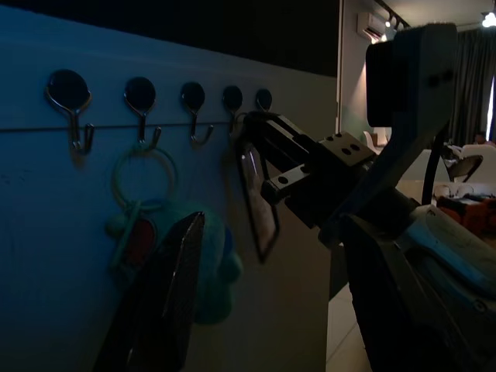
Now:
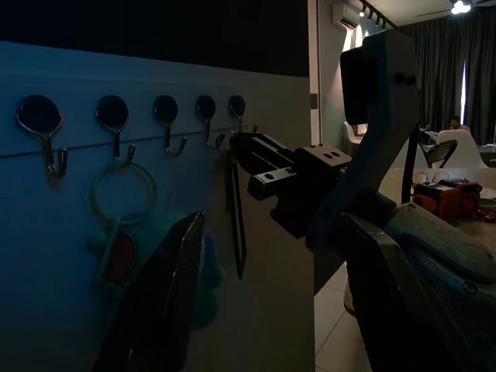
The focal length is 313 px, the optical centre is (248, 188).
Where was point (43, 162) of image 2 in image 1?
[68, 138]
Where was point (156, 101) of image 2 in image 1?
[184, 87]
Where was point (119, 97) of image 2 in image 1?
[148, 80]
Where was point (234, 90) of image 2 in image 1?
[262, 83]
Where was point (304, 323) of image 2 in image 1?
[317, 330]
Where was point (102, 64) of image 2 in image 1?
[133, 45]
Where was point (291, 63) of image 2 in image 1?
[321, 61]
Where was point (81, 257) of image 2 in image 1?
[100, 239]
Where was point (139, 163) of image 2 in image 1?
[163, 148]
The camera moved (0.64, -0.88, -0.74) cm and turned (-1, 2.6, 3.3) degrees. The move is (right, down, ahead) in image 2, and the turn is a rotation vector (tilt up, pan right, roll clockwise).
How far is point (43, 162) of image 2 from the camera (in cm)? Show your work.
In image 1: (68, 138)
Lens distortion: small
Without the rotation = (68, 138) rotated by (1, -2.6, -3.3) degrees = (45, 142)
Shift in y = 142 - 162 = -20 px
Pixels from centre = 142 - 188 = -46 px
Depth = (focal length * move down - pixels from centre * move ahead) / shift = (313 * (-0.88) - (-46) * (-0.74)) / (-20) = (-275.44 - 34.04) / (-20) = -309.48 / (-20) = 15.5 cm
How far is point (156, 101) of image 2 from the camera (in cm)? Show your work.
In image 1: (184, 87)
Lens distortion: small
Without the rotation = (184, 87) rotated by (1, -2.6, -3.3) degrees = (163, 84)
Shift in y = 84 - 101 = -17 px
Pixels from centre = 84 - 188 = -104 px
Depth = (focal length * move down - pixels from centre * move ahead) / shift = (313 * (-0.88) - (-104) * (-0.74)) / (-17) = (-275.44 - 76.96) / (-17) = -352.4 / (-17) = 20.7 cm
